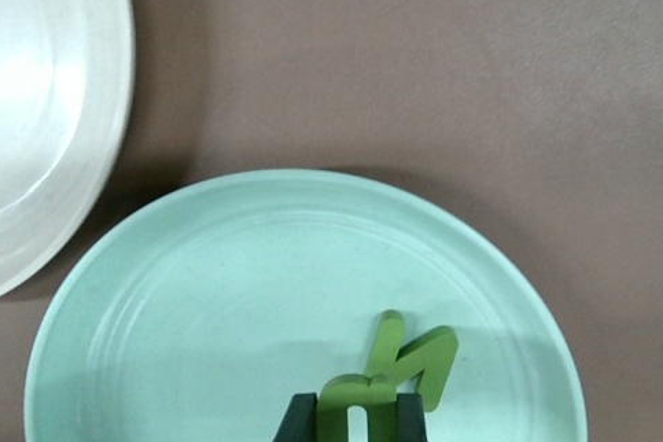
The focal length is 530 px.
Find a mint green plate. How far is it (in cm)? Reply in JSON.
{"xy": [243, 290], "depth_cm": 20.3}
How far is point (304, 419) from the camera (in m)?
0.14
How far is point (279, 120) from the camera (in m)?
0.19
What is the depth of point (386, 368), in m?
0.20
